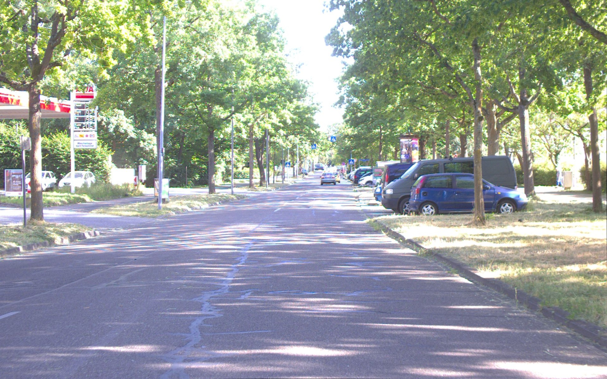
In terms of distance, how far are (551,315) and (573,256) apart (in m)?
6.98

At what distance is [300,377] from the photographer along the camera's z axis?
7944 mm

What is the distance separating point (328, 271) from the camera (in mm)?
16786

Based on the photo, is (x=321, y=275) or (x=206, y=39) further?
(x=206, y=39)

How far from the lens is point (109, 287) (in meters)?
14.9

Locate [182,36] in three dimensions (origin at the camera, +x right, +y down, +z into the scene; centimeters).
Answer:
(-513, -638, 4663)

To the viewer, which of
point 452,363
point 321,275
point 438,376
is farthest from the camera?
point 321,275

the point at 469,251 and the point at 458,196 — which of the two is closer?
the point at 469,251

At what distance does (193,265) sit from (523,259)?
5.47 meters

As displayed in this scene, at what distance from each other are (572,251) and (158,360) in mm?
11895

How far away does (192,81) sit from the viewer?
5484 cm

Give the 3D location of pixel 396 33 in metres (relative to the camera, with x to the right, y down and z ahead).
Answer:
(2.58, -4.08, 29.26)

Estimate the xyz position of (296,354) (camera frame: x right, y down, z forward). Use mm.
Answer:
(-44, 1393, 8996)

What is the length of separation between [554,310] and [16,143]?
70.8m

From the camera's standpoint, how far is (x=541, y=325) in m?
11.0

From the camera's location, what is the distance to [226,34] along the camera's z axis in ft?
162

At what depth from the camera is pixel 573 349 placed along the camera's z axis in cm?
950

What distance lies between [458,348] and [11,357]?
3803mm

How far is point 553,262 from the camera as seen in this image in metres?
17.3

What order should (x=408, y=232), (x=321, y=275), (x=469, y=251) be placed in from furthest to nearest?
(x=408, y=232) > (x=469, y=251) > (x=321, y=275)

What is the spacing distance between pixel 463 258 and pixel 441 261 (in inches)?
19.8

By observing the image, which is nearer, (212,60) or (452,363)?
(452,363)

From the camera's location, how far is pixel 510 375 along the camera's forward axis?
813 centimetres
